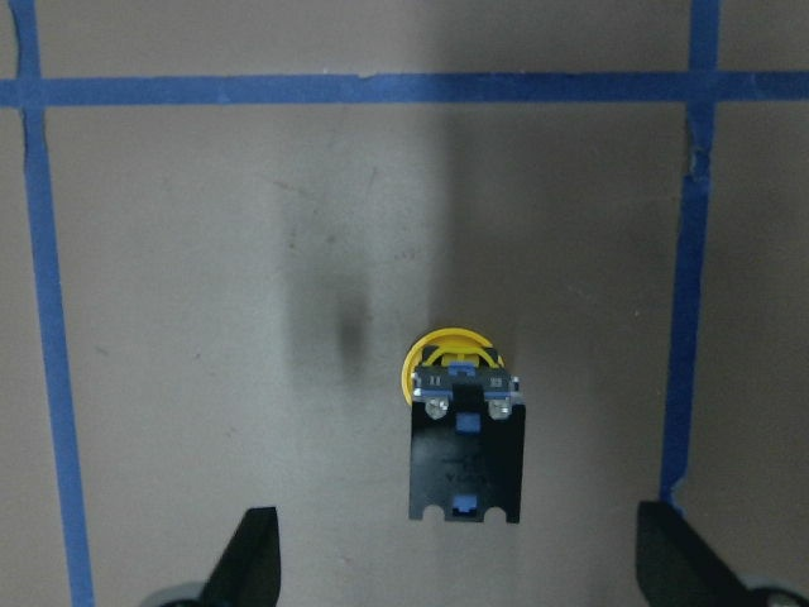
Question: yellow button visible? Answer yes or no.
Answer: yes

